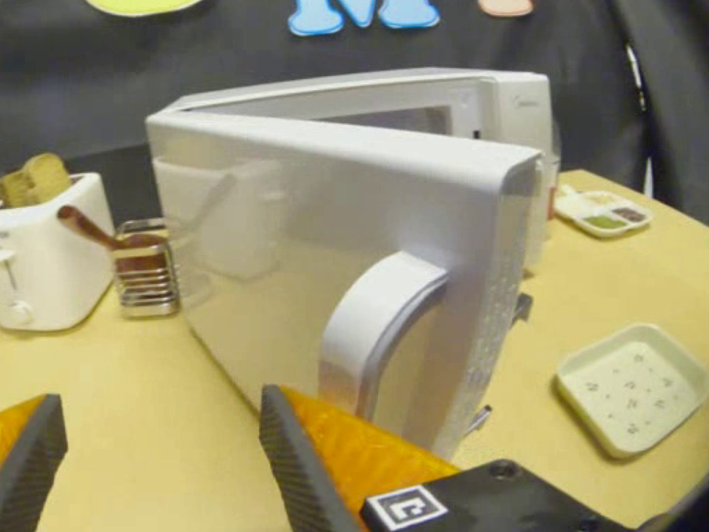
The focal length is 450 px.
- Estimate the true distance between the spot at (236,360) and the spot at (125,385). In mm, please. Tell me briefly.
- As the crow flies, the spot at (236,360) to the spot at (125,385) is 136 mm.
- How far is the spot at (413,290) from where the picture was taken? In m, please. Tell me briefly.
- Measured from the camera, the spot at (413,290) is 0.138 m away.
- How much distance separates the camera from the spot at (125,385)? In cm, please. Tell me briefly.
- The camera sees the spot at (125,385) at a depth of 37.9 cm.
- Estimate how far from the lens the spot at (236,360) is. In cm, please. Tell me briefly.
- The z-distance from the camera to the spot at (236,360) is 34.3 cm.
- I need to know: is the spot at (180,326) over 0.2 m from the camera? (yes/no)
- Yes
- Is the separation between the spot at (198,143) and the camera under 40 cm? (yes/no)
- Yes
